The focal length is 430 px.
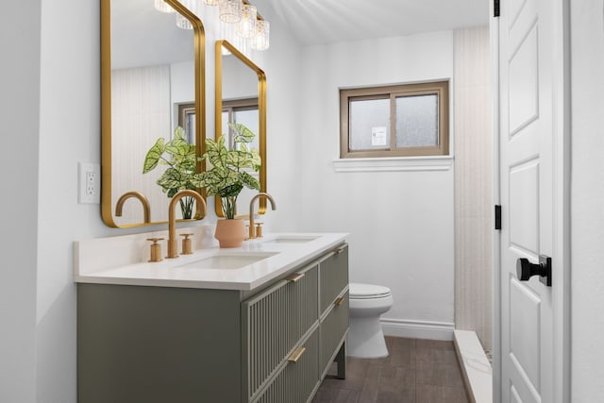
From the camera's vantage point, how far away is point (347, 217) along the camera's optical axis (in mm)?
3586

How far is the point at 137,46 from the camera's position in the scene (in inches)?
61.4

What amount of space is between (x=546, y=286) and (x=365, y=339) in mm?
2077

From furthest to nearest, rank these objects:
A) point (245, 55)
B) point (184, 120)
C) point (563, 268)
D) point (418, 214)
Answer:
1. point (418, 214)
2. point (245, 55)
3. point (184, 120)
4. point (563, 268)

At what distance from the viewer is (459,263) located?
331 cm

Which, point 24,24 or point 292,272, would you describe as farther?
point 292,272

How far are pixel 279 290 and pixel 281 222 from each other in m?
1.75

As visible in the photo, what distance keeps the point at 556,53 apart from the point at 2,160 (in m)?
1.42

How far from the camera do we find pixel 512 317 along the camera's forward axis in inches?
56.1

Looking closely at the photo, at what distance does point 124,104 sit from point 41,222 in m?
0.52

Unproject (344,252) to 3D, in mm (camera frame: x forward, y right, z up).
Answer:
(2557, 257, -305)

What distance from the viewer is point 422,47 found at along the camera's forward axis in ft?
11.1

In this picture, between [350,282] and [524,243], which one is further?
[350,282]

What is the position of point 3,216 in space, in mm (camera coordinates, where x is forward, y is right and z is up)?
(1161, -813, -41)

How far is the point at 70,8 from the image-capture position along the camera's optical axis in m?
1.26

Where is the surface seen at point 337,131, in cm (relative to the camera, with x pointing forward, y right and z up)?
(363, 30, 59)

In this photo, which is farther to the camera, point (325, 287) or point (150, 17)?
point (325, 287)

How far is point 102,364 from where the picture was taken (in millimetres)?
1250

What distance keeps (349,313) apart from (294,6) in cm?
213

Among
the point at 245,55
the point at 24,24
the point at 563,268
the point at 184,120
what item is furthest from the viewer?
the point at 245,55

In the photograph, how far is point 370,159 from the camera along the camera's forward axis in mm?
3521

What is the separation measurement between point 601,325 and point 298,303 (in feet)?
3.42

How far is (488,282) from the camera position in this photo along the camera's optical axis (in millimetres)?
3229
